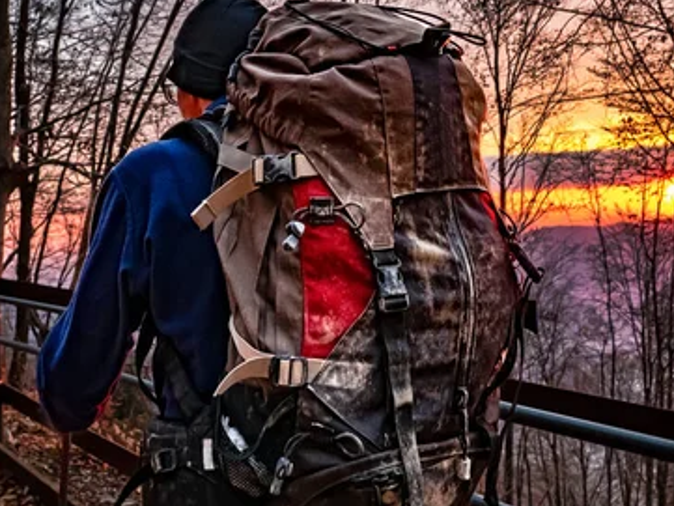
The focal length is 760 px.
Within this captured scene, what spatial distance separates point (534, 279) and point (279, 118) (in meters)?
0.67

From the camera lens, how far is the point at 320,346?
1.36 meters

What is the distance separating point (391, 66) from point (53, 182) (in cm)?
1900

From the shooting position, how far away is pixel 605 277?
84.6ft

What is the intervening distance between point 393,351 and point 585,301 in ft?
99.3

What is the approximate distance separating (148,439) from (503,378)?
753 mm

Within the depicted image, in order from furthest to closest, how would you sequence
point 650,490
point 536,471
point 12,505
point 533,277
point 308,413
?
point 536,471 > point 650,490 > point 12,505 > point 533,277 > point 308,413

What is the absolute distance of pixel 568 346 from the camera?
32219mm

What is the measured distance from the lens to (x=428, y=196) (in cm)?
150

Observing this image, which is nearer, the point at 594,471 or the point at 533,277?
the point at 533,277

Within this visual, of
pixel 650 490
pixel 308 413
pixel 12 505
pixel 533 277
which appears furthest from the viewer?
pixel 650 490

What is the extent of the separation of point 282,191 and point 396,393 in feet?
1.37

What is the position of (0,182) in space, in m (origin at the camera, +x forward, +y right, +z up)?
(8.59, -3.74, 0.80)

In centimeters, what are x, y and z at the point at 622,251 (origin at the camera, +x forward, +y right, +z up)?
(2519, 947, 7)

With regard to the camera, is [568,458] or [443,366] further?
[568,458]

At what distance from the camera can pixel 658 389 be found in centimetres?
2233

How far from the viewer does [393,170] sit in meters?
1.45

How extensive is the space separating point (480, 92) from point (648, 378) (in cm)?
2502

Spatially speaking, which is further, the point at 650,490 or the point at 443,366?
the point at 650,490

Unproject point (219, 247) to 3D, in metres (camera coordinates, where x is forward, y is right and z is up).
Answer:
(1.46, -0.22, 0.01)

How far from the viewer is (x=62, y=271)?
74.1 feet

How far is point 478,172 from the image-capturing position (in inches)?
63.3

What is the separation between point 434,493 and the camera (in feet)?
4.80
